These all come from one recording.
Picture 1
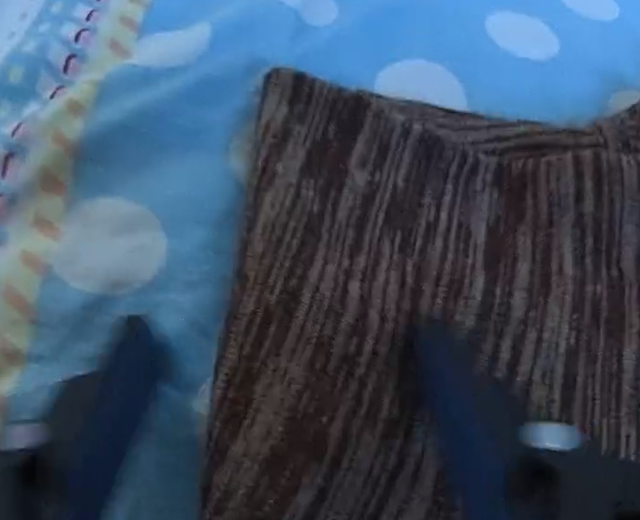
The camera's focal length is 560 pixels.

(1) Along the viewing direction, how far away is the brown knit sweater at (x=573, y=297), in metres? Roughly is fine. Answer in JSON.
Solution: {"result_m": 0.12}
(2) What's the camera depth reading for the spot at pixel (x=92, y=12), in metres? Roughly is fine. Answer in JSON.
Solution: {"result_m": 0.16}
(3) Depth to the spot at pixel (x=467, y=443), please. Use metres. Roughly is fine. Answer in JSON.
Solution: {"result_m": 0.08}
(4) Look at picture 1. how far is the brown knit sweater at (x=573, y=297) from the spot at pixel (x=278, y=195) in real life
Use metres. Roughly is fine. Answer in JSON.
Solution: {"result_m": 0.08}
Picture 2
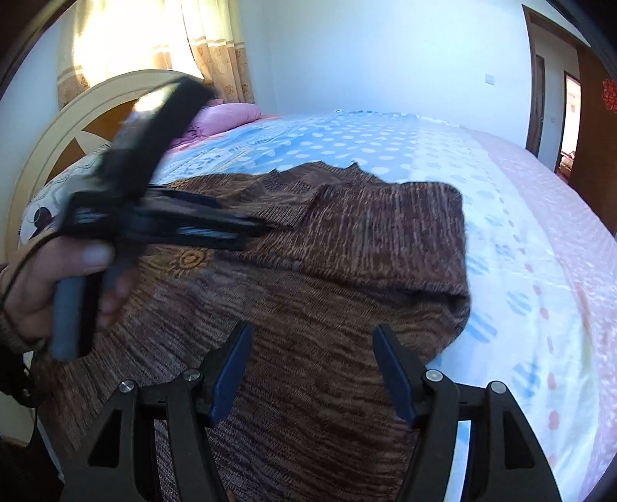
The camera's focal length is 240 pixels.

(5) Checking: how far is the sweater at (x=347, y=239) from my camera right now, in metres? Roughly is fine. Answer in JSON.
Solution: {"result_m": 0.20}
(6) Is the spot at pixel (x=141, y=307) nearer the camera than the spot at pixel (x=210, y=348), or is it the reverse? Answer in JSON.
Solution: {"result": "spot at pixel (x=210, y=348)"}
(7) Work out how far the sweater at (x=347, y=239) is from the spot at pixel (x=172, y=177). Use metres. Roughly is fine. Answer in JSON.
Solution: {"result_m": 0.44}
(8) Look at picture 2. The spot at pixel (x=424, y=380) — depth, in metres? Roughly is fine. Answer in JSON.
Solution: {"result_m": 0.07}
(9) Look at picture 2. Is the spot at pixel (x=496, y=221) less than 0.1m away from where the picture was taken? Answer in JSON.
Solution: {"result": false}
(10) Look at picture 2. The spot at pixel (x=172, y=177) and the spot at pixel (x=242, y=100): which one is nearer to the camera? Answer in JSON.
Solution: {"result": "spot at pixel (x=172, y=177)"}
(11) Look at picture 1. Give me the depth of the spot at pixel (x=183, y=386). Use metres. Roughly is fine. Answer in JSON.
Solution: {"result_m": 0.11}
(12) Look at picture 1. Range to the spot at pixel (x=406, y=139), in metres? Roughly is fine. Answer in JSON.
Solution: {"result_m": 0.14}
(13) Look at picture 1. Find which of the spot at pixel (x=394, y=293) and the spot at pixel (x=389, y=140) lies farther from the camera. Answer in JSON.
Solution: {"result": "spot at pixel (x=389, y=140)"}
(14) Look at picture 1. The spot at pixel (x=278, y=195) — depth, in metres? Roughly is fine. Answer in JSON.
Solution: {"result_m": 0.13}
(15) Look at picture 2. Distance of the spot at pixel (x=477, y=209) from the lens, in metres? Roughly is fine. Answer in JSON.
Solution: {"result_m": 0.24}
